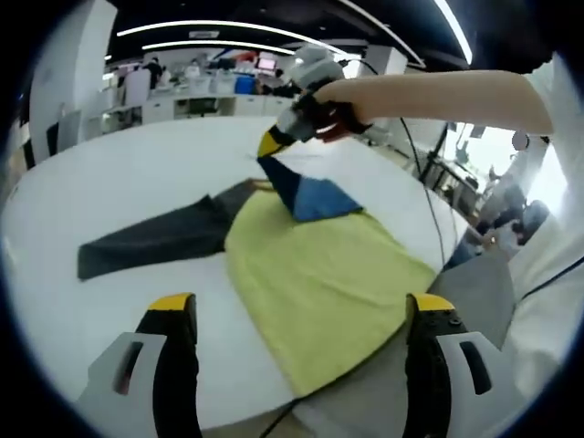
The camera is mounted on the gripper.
### Find out if pixel [226, 307] is farther than 16cm from the camera
(yes/no)
yes

### How far back from the lens is pixel [258, 99] in cm? Leave out the unit.
212.5

### farther from camera: pixel [318, 107] or pixel [216, 265]?
pixel [216, 265]

### What depth would a depth sensor at the camera report for pixel [201, 280] in cm? Leave out the unit.
24.2

### Find the distance between pixel [277, 251] and the camera. Use cm. Leave out the unit.
31.7

### i need the depth for pixel [157, 217]
Use cm. Leave out the unit.
30.3

